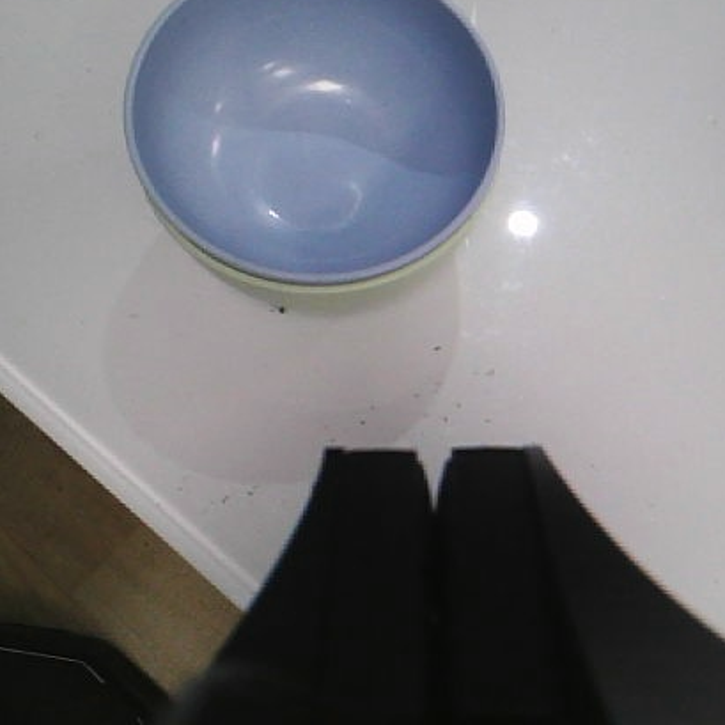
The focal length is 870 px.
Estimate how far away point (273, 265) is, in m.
0.334
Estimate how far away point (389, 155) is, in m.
0.367
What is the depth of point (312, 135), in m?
0.369
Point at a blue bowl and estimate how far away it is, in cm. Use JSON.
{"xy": [314, 103], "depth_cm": 37.1}
